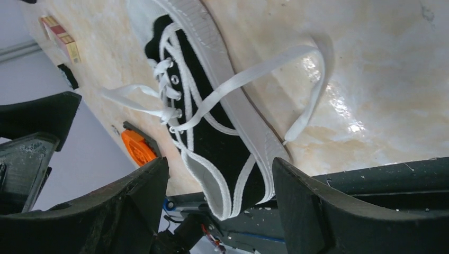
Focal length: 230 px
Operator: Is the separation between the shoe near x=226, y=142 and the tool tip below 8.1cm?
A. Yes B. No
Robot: A
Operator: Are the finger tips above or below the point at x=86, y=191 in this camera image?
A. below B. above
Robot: B
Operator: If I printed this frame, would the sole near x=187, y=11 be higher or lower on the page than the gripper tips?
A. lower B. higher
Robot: B
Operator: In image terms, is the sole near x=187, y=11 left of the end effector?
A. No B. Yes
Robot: B
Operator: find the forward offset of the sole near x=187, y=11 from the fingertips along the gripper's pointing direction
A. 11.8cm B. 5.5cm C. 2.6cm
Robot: A
